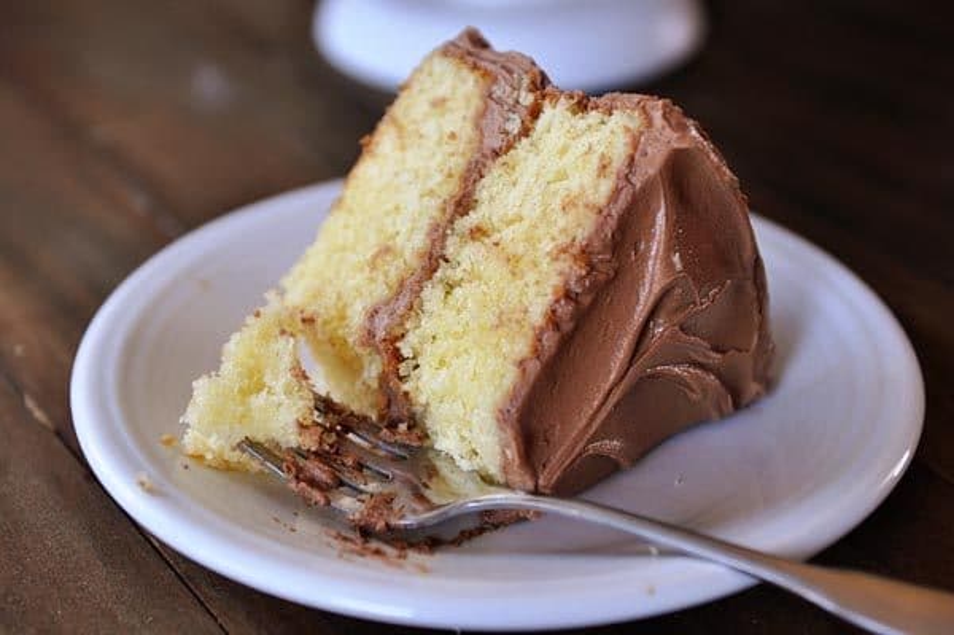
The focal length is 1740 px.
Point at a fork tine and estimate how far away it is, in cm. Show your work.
Pixel: (279, 470)
Edges: (239, 443), (360, 508)
Apparent size = √((360 - 239)² + (508 - 443)²) = 137 px
Physical size ≈ 2.9 cm
Depth = focal length × physical size / apparent size = 1740 × 2.9 / 137 = 36.8 cm
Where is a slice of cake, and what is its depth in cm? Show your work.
Pixel: (523, 279)
Edges: (199, 384), (757, 250)
Apparent size = √((757 - 199)² + (384 - 250)²) = 574 px
Physical size ≈ 12.5 cm
Depth = focal length × physical size / apparent size = 1740 × 12.5 / 574 = 37.9 cm
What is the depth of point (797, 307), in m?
0.420
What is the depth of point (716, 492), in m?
0.365
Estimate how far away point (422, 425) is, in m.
0.385
